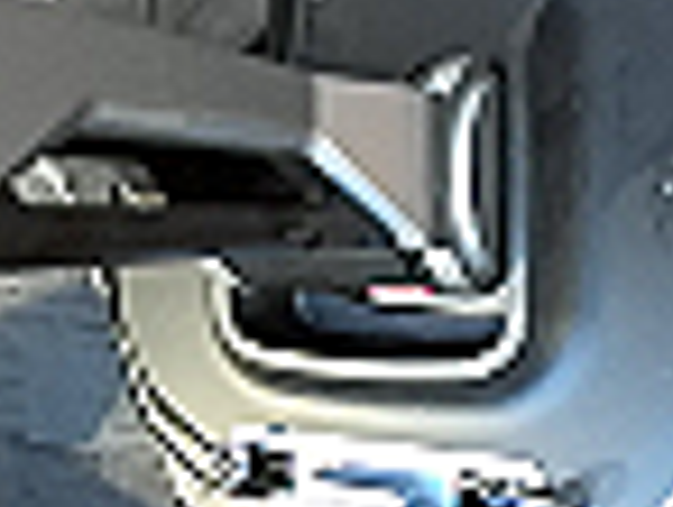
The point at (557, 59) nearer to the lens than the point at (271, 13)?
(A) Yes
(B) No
(A)
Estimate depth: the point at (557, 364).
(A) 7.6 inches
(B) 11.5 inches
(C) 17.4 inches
(C)
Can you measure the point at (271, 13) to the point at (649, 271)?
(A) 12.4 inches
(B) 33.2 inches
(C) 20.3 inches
(A)
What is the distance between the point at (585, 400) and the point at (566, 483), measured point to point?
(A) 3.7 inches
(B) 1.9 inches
(B)
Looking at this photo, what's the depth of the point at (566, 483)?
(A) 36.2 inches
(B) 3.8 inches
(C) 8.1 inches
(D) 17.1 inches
(D)
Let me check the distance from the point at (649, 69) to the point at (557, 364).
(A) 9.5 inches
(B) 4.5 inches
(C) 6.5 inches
(C)
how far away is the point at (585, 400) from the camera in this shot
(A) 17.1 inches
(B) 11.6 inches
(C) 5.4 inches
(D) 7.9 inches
(A)
